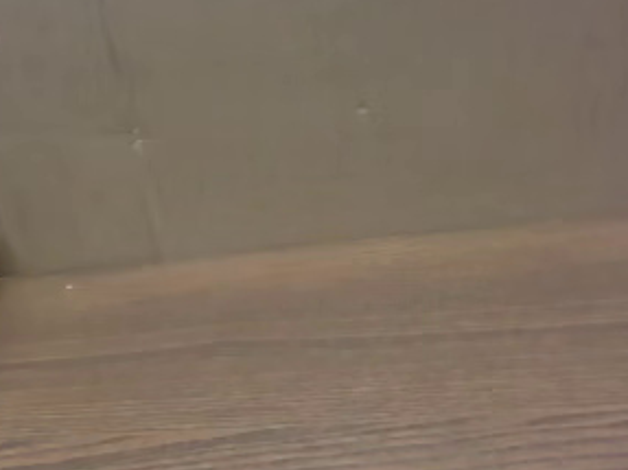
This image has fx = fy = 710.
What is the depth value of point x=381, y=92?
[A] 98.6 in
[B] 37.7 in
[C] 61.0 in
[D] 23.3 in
[D] 23.3 in
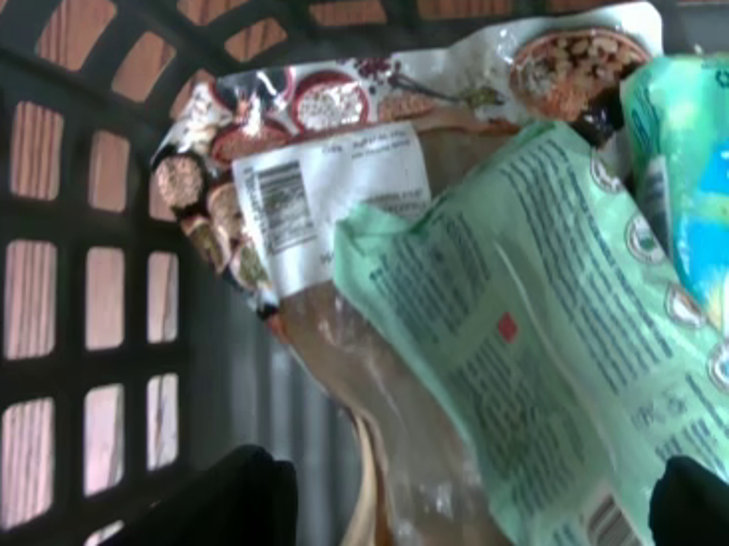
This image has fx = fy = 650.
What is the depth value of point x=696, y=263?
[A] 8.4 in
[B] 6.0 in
[B] 6.0 in
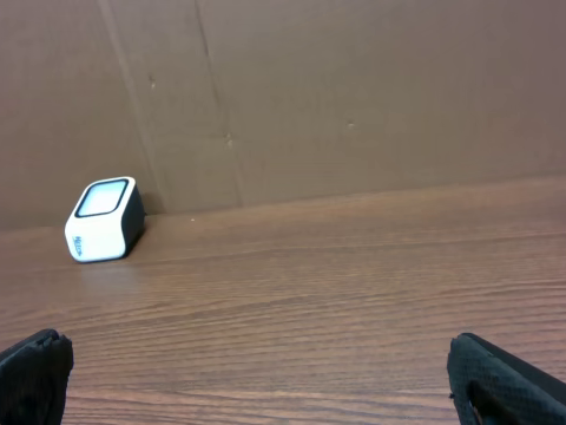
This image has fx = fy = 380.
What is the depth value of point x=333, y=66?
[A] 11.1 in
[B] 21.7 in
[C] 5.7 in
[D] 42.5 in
[B] 21.7 in
